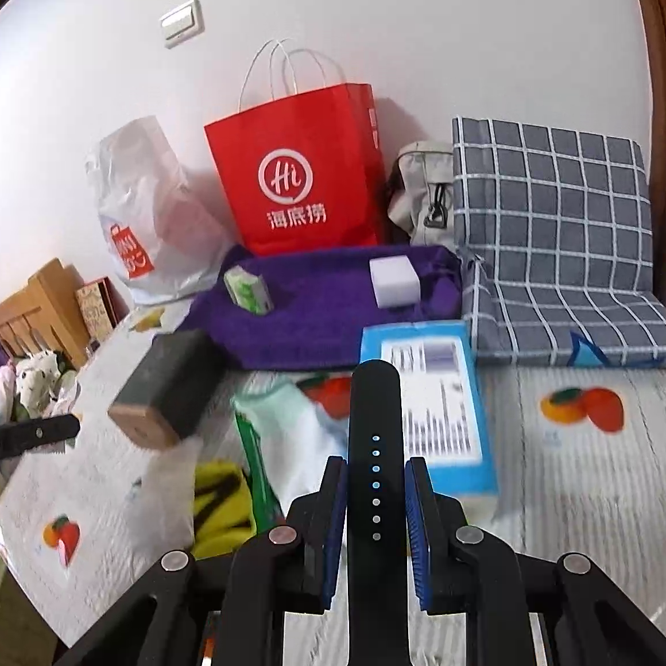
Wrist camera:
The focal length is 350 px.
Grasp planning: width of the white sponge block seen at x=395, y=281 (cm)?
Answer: 5.2 centimetres
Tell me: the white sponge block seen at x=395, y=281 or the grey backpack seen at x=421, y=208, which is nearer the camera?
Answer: the white sponge block
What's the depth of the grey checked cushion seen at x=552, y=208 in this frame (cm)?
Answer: 34.9 centimetres
